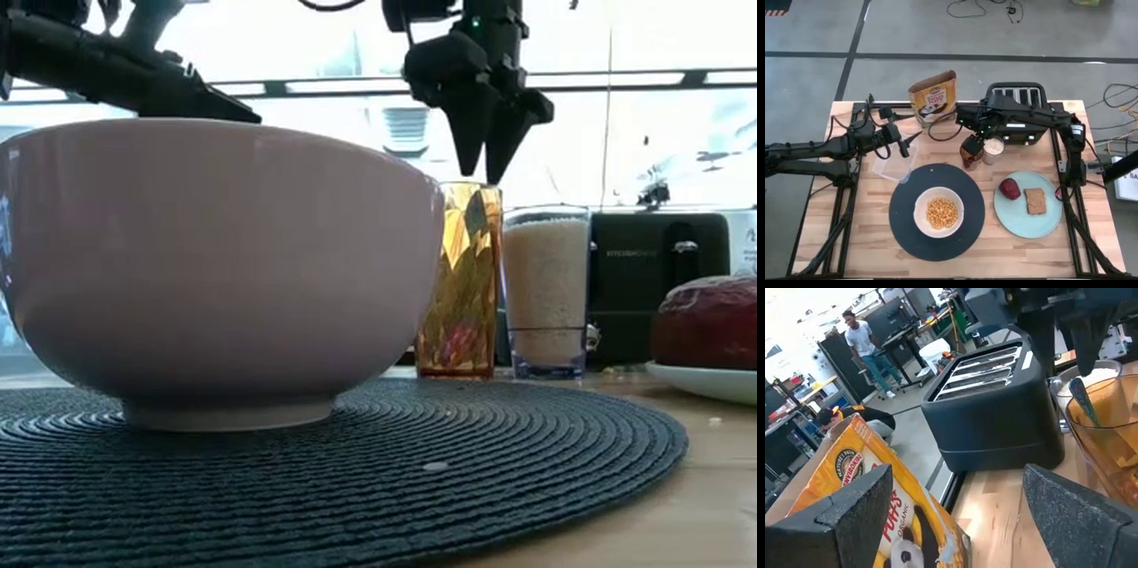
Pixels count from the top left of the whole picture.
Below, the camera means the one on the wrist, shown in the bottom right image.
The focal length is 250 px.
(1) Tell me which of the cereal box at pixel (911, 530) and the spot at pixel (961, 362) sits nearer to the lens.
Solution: The cereal box at pixel (911, 530)
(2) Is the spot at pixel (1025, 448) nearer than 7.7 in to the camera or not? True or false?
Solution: False
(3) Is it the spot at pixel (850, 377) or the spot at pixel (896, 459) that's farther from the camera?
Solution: The spot at pixel (850, 377)
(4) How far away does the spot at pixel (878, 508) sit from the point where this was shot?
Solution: 3.4 in
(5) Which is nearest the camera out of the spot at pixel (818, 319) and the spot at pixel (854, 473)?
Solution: The spot at pixel (854, 473)
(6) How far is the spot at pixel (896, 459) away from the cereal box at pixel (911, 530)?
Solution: 3.5 in
